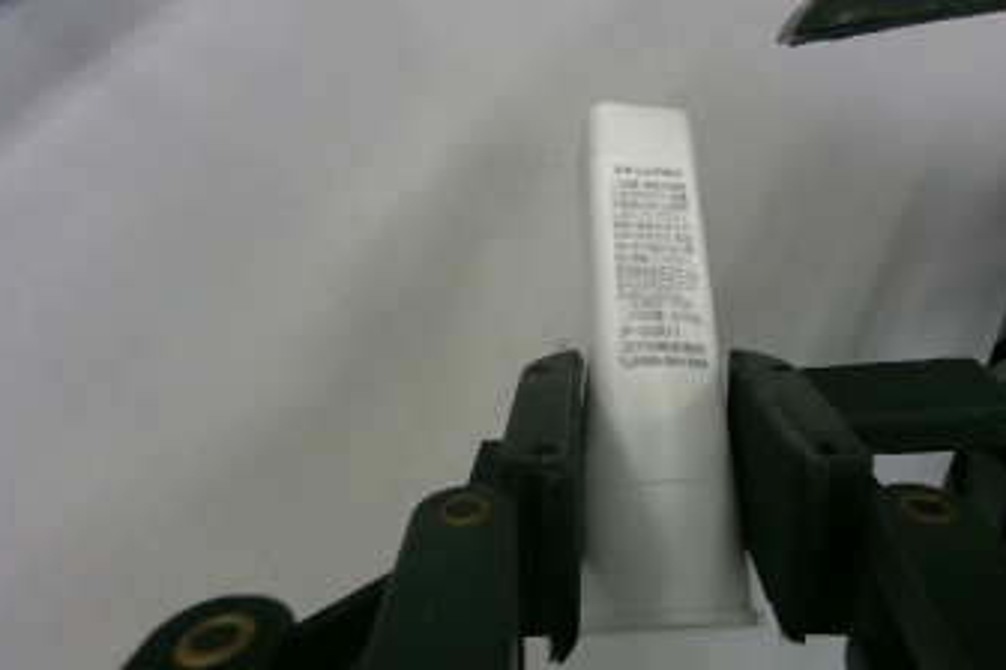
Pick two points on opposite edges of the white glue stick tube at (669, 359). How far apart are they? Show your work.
Actual size ≈ 7.3 cm
Edges: (669, 112), (669, 626)
Apparent size = 626 − 112 = 514 px
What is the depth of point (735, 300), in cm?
20.0
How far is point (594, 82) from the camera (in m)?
0.209
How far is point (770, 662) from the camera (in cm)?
17.0
